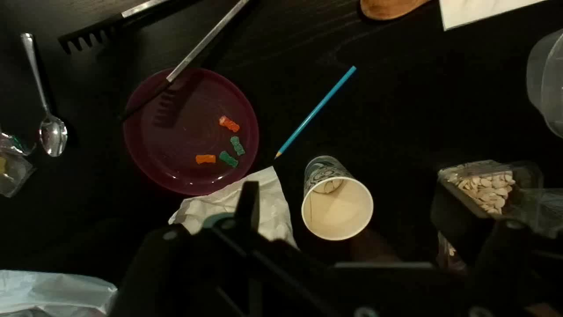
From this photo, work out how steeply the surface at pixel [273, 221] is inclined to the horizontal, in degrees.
21
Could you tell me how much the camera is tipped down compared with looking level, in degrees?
70
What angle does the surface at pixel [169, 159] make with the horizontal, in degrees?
1
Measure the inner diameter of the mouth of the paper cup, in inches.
3.2
